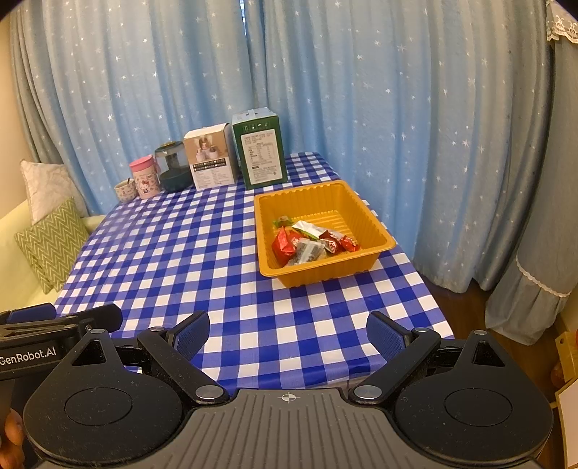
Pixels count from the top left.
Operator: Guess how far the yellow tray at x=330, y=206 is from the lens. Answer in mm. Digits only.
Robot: 628
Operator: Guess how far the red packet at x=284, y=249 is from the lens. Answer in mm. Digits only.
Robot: 474
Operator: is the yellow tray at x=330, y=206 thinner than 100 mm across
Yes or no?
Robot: no
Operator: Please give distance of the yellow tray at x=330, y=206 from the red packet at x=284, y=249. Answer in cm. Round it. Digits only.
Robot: 21
